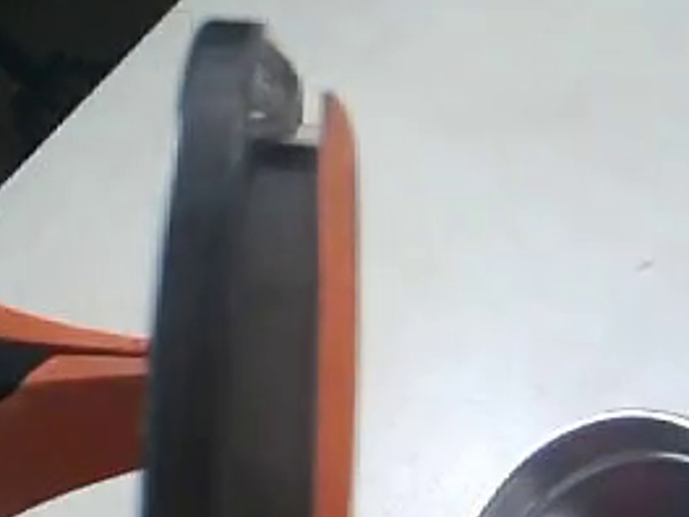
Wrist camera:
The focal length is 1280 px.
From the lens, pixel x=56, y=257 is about 75 cm away.
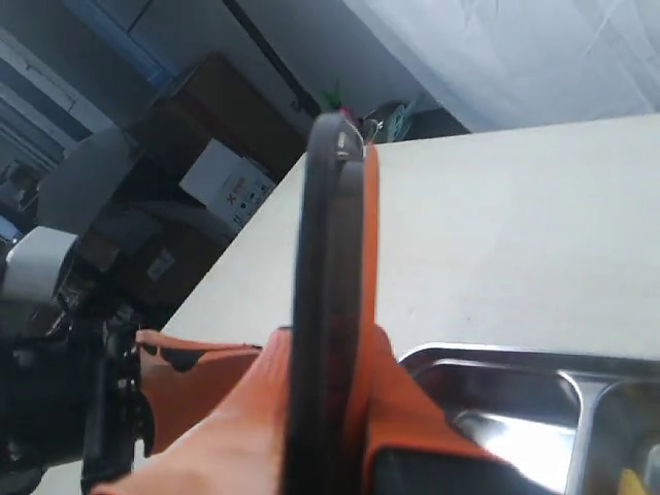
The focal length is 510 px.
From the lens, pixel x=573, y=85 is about 59 cm away.
